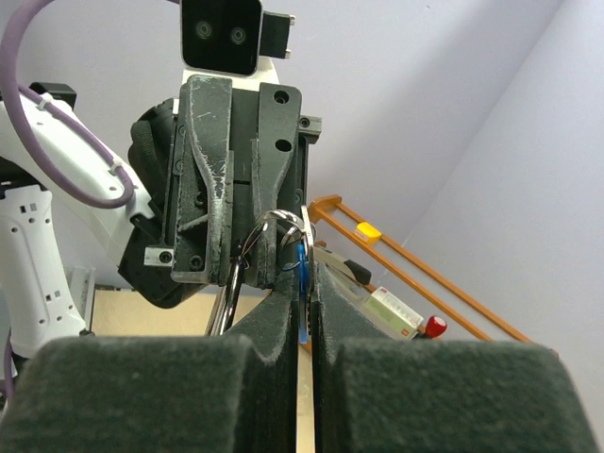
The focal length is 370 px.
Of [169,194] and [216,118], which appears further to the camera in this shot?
[169,194]

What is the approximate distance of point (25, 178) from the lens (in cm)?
36.6

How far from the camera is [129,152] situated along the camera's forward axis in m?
0.27

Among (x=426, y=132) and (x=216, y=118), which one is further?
(x=426, y=132)

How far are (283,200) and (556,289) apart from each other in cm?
73.0

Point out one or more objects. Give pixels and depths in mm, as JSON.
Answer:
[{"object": "blue key", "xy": [302, 269], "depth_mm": 127}]

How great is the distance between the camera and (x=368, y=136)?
78.1cm

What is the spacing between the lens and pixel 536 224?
74.9 cm

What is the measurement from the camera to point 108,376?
32mm

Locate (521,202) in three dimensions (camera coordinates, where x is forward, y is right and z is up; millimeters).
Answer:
(782, 453, 62)

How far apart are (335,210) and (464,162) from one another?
35.4 centimetres

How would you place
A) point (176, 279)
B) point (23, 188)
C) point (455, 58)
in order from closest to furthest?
point (176, 279), point (23, 188), point (455, 58)

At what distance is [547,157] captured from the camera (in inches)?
29.41

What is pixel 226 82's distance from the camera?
6.59 inches

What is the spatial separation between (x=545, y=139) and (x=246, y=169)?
809 mm

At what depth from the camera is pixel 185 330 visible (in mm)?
707

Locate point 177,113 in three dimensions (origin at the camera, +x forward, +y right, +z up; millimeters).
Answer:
(172, -61, 55)

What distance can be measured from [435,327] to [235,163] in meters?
0.65
